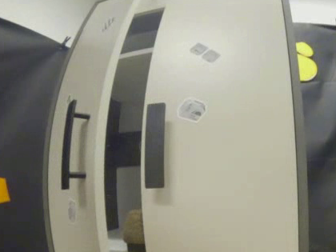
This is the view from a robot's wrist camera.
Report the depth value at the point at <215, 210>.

35.6 cm

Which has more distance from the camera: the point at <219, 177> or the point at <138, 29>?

The point at <138, 29>

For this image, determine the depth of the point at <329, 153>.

79.4 cm

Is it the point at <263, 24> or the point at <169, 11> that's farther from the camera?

The point at <169, 11>

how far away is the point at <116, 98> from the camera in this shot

82.0 cm

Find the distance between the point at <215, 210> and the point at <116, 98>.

57.6 cm

